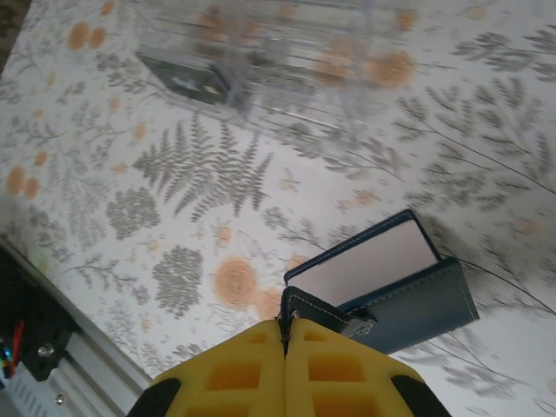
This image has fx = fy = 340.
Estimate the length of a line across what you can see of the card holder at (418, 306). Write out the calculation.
Real size ≈ 7.7 cm
Opposite edges: (345, 241), (399, 349)
Apparent size = √((399 − 345)² + (349 − 241)²) = 121 px
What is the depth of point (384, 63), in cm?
25.3
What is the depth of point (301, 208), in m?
0.262
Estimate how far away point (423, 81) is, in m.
0.239
